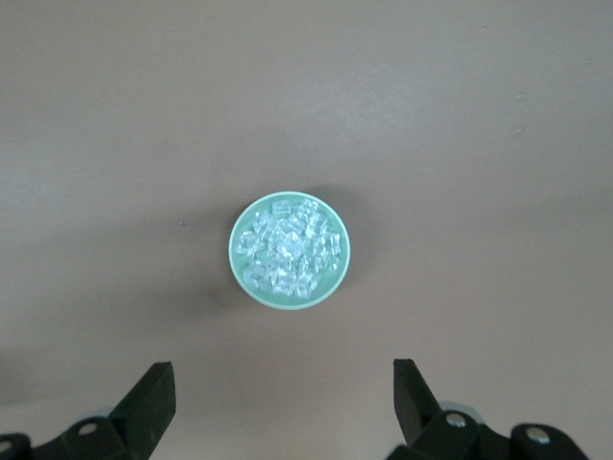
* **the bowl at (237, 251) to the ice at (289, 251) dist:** 0.059m
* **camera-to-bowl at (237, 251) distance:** 0.424m
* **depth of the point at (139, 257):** 0.470m
